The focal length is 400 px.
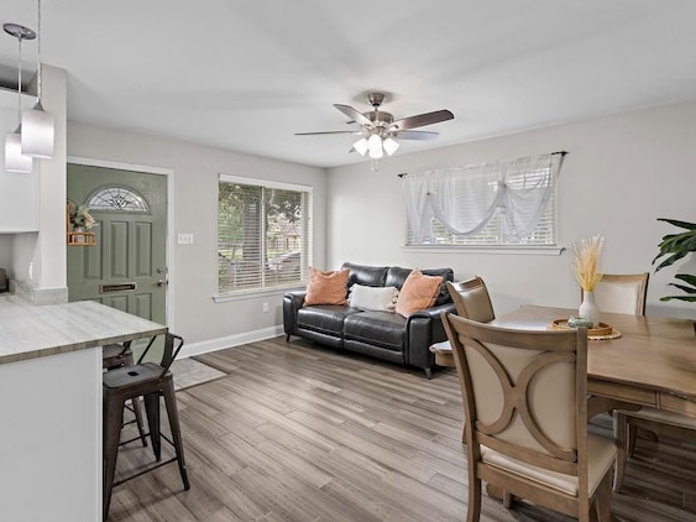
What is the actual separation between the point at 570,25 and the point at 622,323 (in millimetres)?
1754

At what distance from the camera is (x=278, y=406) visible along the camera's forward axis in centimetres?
324

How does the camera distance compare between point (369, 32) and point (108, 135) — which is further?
point (108, 135)

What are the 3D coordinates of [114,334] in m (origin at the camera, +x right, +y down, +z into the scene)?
(-1.01, 0.32, 1.78)

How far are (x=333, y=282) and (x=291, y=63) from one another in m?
3.00

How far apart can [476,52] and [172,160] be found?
3.41 meters

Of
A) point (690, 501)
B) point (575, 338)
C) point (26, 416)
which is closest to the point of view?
point (575, 338)

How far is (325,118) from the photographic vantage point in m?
3.71

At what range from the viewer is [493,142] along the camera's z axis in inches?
171

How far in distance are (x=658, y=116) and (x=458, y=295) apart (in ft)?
8.31

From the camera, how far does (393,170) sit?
528 centimetres

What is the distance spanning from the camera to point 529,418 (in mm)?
1413

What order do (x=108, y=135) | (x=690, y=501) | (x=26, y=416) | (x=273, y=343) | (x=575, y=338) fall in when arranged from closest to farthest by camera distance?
1. (x=575, y=338)
2. (x=26, y=416)
3. (x=690, y=501)
4. (x=108, y=135)
5. (x=273, y=343)

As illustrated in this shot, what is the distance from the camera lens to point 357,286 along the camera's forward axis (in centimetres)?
509

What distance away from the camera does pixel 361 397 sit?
3381mm

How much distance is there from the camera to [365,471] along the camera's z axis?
2.31 metres

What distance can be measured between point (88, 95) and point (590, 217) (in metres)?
4.42

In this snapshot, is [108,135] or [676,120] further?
[108,135]

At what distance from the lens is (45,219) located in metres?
2.68

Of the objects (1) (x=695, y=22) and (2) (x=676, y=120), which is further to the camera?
(2) (x=676, y=120)

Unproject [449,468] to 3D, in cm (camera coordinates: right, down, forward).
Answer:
(59, 120, 232)

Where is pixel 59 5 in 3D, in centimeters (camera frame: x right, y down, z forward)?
(-140, -125, 201)

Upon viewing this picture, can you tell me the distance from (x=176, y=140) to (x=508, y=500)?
4482mm
